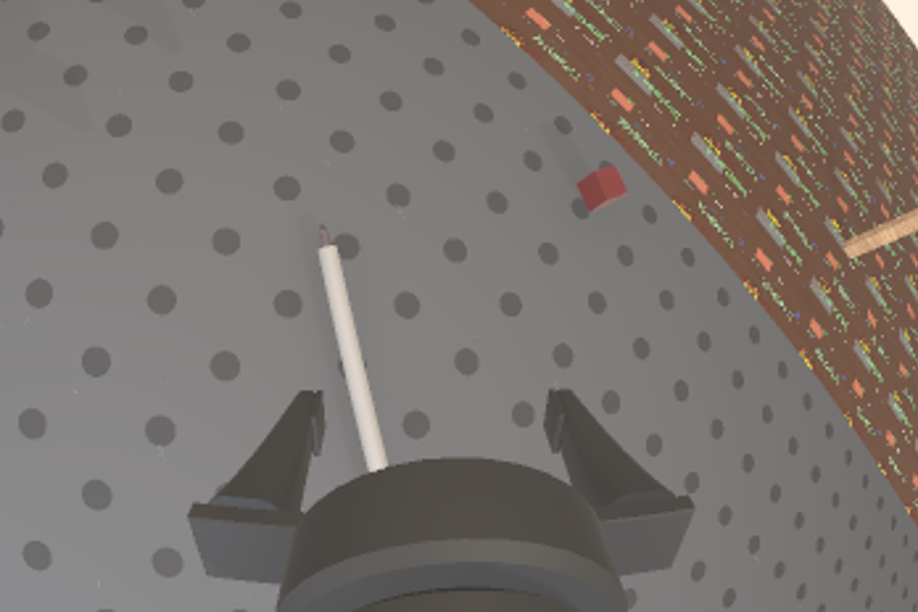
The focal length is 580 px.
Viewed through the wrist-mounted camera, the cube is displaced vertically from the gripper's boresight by 3.3 centimeters up.
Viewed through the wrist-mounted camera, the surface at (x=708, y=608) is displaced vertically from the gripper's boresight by 20.8 centimeters down.
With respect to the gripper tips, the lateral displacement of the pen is 3.5 centimeters left.
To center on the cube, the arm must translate right.
